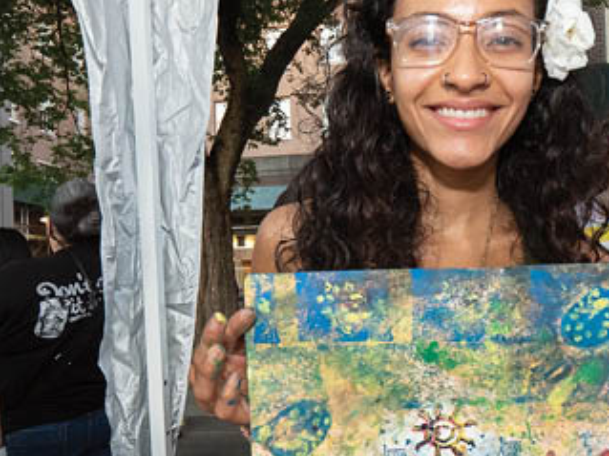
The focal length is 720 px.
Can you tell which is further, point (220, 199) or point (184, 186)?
point (220, 199)

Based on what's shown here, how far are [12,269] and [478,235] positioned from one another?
258cm

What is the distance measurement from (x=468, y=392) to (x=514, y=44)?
56 centimetres

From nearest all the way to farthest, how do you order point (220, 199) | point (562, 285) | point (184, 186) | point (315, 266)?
1. point (562, 285)
2. point (315, 266)
3. point (184, 186)
4. point (220, 199)

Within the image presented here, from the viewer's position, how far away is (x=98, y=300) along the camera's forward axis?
3465 millimetres

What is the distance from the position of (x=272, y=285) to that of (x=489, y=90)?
1.54 ft

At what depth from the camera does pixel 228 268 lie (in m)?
7.06

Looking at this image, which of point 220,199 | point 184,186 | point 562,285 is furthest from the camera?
point 220,199

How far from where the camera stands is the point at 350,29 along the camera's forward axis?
54.4 inches

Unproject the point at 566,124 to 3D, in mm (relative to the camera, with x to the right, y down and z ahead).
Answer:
(501, -198, 1327)

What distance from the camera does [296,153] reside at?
19.4 meters

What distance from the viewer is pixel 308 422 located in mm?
1013

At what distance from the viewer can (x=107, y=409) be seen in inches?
112

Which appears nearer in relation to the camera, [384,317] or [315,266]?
[384,317]

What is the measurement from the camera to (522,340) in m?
1.00

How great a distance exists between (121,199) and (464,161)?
1950 millimetres

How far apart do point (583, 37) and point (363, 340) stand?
0.62 metres

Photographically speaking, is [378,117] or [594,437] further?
[378,117]

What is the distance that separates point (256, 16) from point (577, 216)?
27.4 feet

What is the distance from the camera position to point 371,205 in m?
1.28

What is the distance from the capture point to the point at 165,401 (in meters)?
2.89

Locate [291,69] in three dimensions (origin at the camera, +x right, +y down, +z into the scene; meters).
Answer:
(-0.23, -3.18, 14.67)

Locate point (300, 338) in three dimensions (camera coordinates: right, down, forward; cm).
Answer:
(0, 15, 101)
